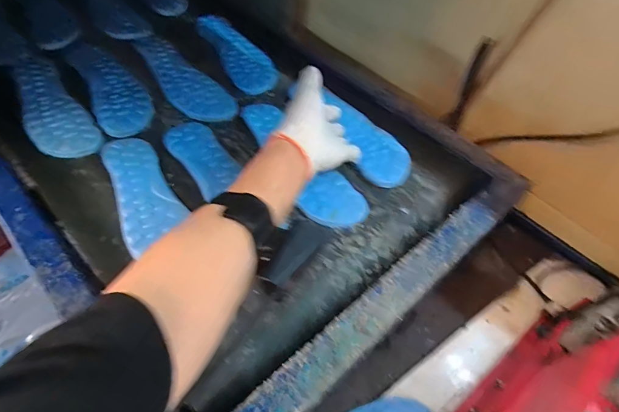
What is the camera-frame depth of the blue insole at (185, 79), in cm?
62.8
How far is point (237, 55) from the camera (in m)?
0.688
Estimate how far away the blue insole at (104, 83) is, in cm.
61.6
